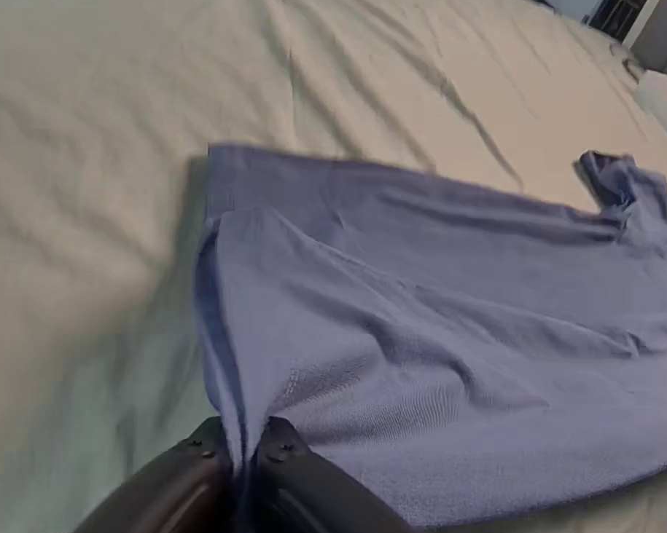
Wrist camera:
measured depth of the spot at column 345, row 279 = 25.5 cm
greater camera distance (the spot at column 449, row 121, the spot at column 350, row 246) = The spot at column 449, row 121
foreground pick, the spot at column 557, row 135 vs the spot at column 176, row 460 = The spot at column 176, row 460
the spot at column 230, row 520 camera distance = 8.5 cm
